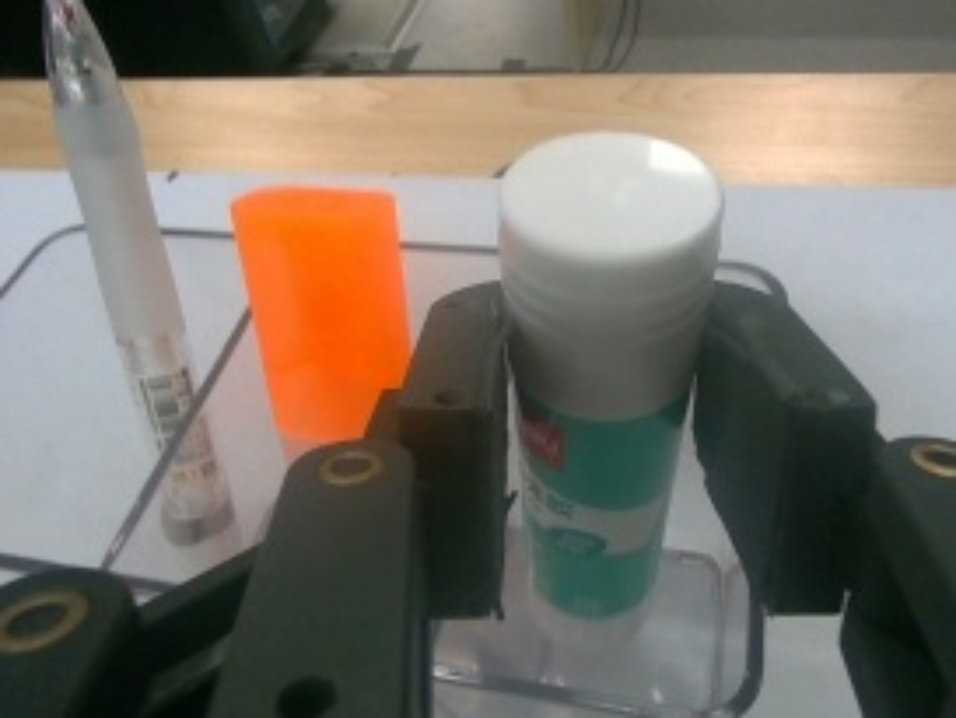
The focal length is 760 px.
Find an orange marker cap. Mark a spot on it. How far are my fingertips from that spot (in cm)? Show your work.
Where the fingertips would meet: at (608, 412), depth ≈ 11.2 cm
Orange marker cap: at (320, 309), depth ≈ 11.3 cm
Forward = object depth - fingertip depth = 11.3 - 11.2 = 0.1 cm
Right of the fingertips ≈ -4.3 cm
Down from the fingertips ≈ -1.5 cm
Distance = sqrt(forward^2 + right^2 + down^2) = sqrt(0.1^2 + (-4.3)^2 + (-1.5)^2) = 4.6 cm
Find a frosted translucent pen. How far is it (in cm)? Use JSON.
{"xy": [124, 250], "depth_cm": 12.3}
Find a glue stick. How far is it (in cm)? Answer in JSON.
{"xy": [607, 355], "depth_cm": 9.1}
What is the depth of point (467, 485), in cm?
7.8
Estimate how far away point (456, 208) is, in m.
0.285
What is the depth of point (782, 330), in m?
0.090
